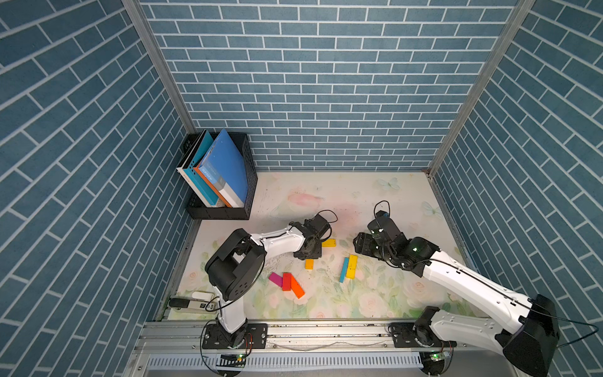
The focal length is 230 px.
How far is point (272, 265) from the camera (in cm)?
91.4
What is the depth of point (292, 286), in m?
0.848
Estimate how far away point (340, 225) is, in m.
1.037
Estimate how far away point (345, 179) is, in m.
1.236
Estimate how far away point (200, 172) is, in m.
0.831
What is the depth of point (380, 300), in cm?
83.4
